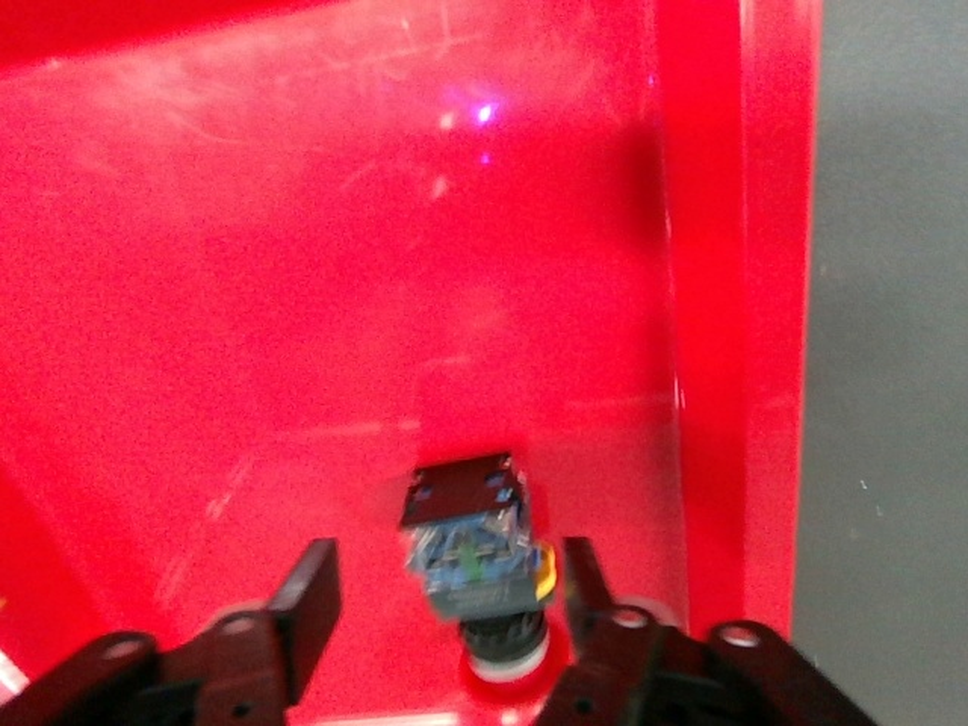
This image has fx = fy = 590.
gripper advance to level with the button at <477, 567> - 0.007 metres
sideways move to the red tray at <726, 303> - 0.067 metres right
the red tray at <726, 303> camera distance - 0.140 metres
